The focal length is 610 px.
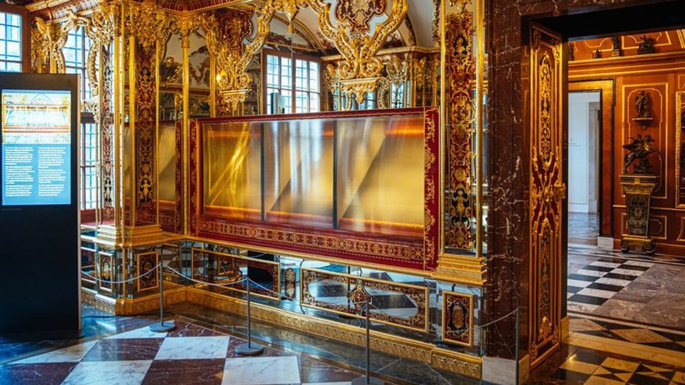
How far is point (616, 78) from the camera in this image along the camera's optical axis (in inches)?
408

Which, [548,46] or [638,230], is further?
[638,230]

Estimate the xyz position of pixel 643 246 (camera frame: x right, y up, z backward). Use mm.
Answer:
(5009, -897, -10117)

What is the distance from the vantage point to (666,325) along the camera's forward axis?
5992 millimetres

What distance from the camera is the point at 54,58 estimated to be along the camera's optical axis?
23.7 feet

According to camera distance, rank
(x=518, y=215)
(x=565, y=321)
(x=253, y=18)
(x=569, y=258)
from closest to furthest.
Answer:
(x=518, y=215), (x=565, y=321), (x=253, y=18), (x=569, y=258)

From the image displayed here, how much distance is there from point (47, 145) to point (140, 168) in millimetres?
1140

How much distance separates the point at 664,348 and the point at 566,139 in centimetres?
200

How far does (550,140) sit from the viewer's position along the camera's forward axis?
4.92m

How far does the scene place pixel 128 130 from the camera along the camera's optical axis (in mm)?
6625

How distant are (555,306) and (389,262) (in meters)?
1.45

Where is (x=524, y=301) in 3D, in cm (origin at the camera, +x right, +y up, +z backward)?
(133, -80, -446)

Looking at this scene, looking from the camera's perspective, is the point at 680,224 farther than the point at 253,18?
Yes

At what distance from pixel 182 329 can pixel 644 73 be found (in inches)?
334

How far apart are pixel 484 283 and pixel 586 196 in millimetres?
13611

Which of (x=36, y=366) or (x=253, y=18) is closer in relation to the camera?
(x=36, y=366)

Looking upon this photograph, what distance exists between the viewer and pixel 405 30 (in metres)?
11.3

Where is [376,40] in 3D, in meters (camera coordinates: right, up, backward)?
(0.29, 1.31, -5.23)

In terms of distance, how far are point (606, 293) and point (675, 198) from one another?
11.9ft

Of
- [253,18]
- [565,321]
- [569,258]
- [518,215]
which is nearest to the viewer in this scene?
[518,215]

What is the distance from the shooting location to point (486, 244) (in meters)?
4.59

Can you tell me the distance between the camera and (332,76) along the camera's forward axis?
29.2ft

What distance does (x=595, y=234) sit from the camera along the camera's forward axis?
41.2ft
